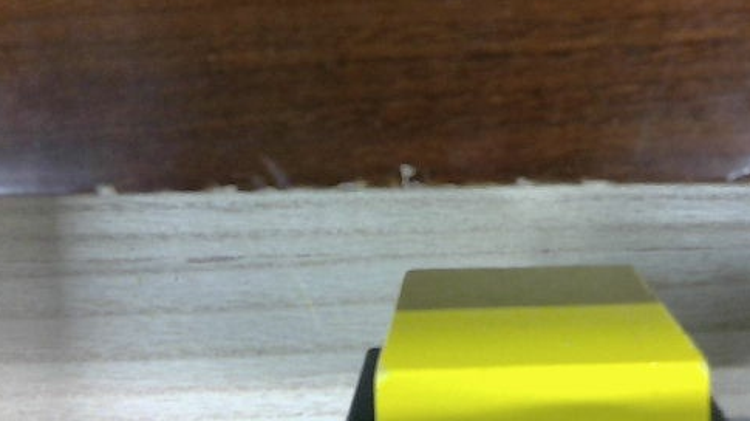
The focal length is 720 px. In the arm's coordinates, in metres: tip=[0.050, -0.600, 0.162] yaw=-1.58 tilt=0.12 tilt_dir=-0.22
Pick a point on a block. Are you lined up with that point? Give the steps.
Block: at (538, 387)
Going straight down, the gripper lands at: (520, 384)
Error right in the picture: about -0.001 m
Error up in the picture: about 0.017 m
Picture right, in the arm's axes = (cos(yaw), sin(yaw)) = (cos(-1.58), sin(-1.58)) = (-0.009, -1.000)
Picture up, in the arm's axes = (-sin(yaw), cos(yaw)) = (1.000, -0.009)
Move = error right * picture right + error up * picture up = -0.001 * (-0.009, -1.000) + 0.017 * (1.000, -0.009) = (0.017, 0.001) m
Target = tip + move = (0.050, -0.600) + (0.017, 0.001) = (0.067, -0.599) m
Length of the move = sqrt(0.017^2 + 0.001^2) = 0.017 m
Lined up (within 0.02 m)? 0.017 < 0.02, so yes
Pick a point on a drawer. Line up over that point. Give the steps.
Drawer: at (200, 310)
Going straight down, the gripper lands at: (520, 384)
Error right in the picture: about -0.087 m
Error up in the picture: about 0.007 m
Picture right, in the arm's axes = (cos(yaw), sin(yaw)) = (cos(-1.58), sin(-1.58)) = (-0.009, -1.000)
Picture up, in the arm's axes = (-sin(yaw), cos(yaw)) = (1.000, -0.009)
Move = error right * picture right + error up * picture up = -0.087 * (-0.009, -1.000) + 0.007 * (1.000, -0.009) = (0.008, 0.087) m
Target = tip + move = (0.050, -0.600) + (0.008, 0.087) = (0.058, -0.513) m
Length of the move = sqrt(0.008^2 + 0.087^2) = 0.087 m
Lined up to begin with (within 0.02 m)? 0.087 >= 0.02, so no
